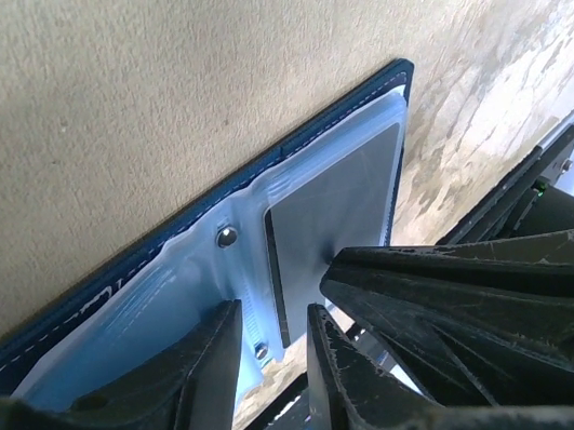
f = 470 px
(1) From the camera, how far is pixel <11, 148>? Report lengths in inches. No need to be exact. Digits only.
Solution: 3
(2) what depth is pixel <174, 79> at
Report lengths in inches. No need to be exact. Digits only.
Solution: 4
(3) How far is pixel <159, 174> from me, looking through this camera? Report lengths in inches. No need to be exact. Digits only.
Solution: 4
